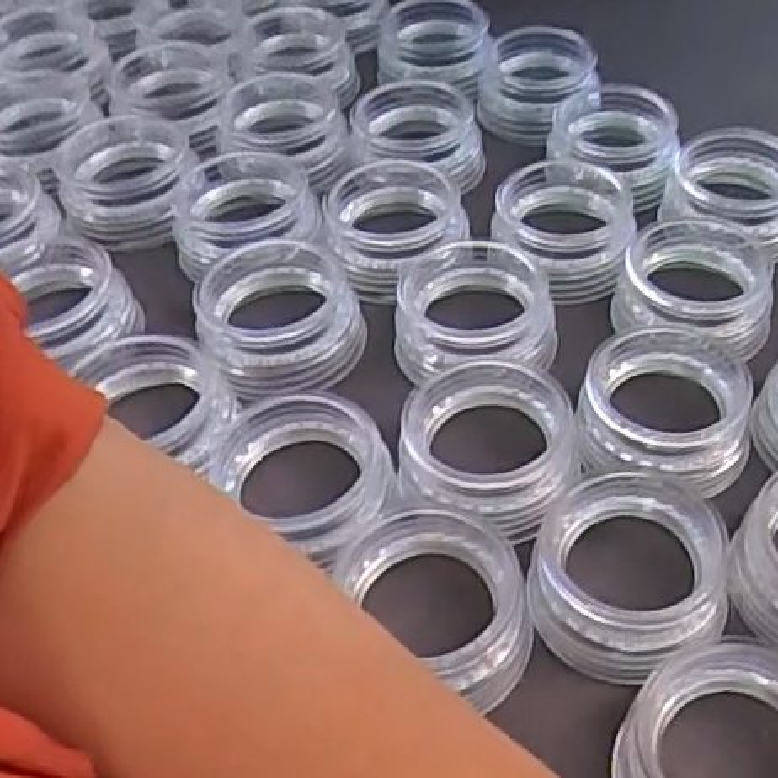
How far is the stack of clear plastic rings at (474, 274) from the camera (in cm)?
39.7
